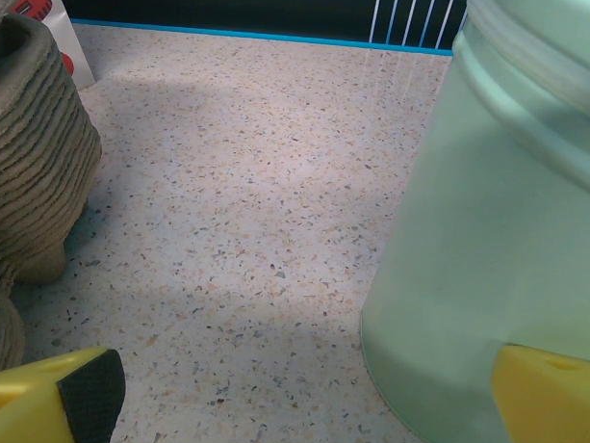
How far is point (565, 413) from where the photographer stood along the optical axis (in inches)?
2.66

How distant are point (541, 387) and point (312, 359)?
11.2 centimetres

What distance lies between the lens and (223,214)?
22.9 centimetres

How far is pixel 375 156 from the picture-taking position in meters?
0.272

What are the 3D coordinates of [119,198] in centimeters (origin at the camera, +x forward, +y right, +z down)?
(23.4, -10.9, -1.4)

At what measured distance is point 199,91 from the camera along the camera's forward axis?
0.318 m

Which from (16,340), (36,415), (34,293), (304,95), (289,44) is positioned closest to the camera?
(36,415)

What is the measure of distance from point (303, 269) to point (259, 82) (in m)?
0.197

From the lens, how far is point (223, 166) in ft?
0.845

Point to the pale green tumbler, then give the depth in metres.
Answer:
[490, 242], 0.083 metres

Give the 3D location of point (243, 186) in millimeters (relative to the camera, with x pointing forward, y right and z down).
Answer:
(246, -33, -23)

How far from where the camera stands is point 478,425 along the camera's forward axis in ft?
0.399

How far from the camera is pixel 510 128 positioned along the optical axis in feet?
0.226

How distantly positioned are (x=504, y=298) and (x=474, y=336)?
19mm

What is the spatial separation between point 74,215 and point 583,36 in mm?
178

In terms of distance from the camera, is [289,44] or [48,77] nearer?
[48,77]

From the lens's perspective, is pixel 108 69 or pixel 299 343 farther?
pixel 108 69

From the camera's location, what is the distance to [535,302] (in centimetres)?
8.1
